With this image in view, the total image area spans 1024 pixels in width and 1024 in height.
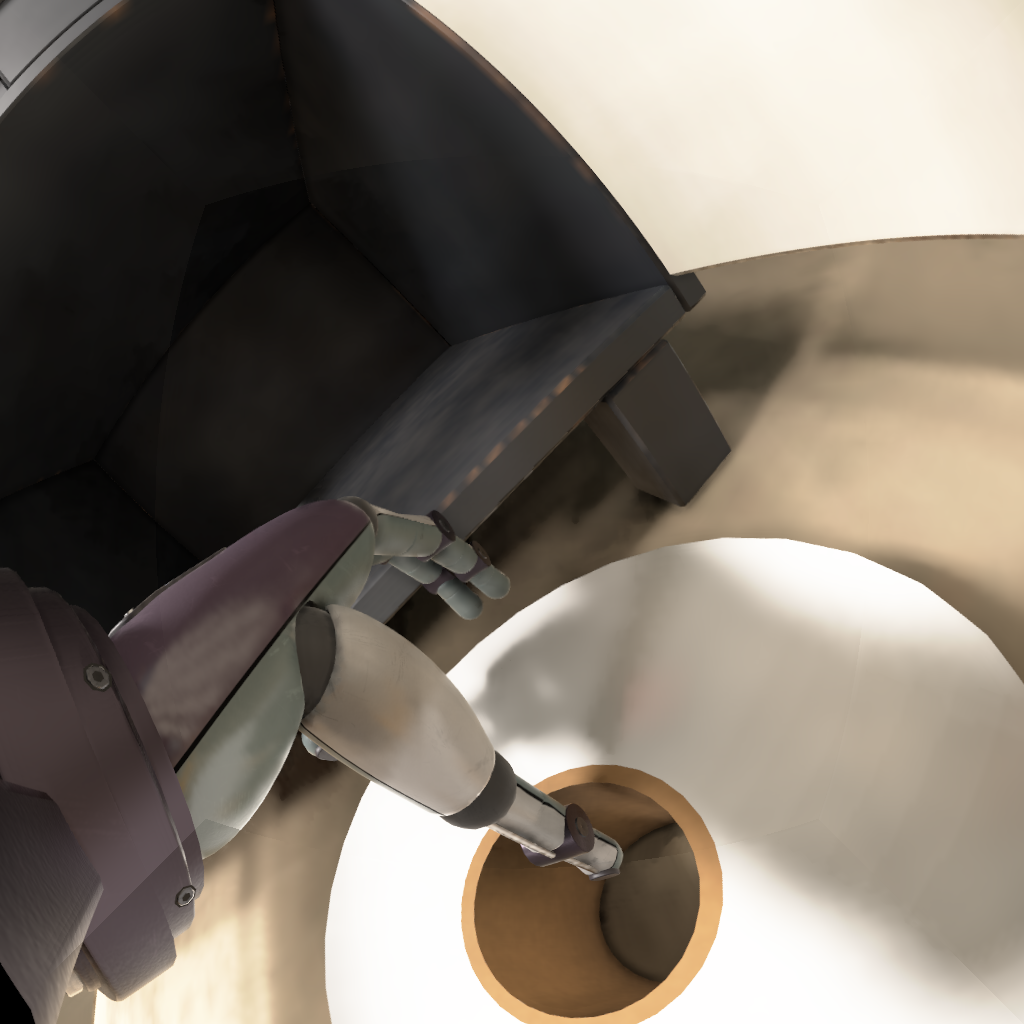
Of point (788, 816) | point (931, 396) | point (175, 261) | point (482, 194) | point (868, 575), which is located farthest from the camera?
point (175, 261)

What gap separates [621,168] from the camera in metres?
0.174

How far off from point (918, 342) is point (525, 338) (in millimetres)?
334

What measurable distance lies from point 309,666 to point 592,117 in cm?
23.9

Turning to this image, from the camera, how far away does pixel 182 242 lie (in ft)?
1.375

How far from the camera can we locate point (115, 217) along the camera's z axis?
26.2 centimetres

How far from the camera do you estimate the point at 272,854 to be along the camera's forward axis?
31.6 centimetres

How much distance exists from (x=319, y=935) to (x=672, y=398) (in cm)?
46.1

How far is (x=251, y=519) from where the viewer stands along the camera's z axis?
0.795m

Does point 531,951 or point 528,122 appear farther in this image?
point 528,122

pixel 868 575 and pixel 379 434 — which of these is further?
pixel 379 434

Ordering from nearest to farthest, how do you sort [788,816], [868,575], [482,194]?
[788,816] → [868,575] → [482,194]

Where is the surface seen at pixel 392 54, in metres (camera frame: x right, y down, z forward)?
(-0.083, -0.319, 0.193)

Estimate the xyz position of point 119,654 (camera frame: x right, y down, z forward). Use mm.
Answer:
(-53, 19, 43)

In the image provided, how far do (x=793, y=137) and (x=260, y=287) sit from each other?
2.821 ft

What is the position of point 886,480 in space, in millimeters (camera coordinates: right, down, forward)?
(205, -17, 189)

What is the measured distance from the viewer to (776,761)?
8.9cm

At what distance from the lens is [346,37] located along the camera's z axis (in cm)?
19.1

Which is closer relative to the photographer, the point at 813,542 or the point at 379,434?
the point at 813,542

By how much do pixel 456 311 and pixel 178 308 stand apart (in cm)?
48.2

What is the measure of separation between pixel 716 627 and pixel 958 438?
20.0 cm

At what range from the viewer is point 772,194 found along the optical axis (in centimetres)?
12.6

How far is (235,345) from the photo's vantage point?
0.696m
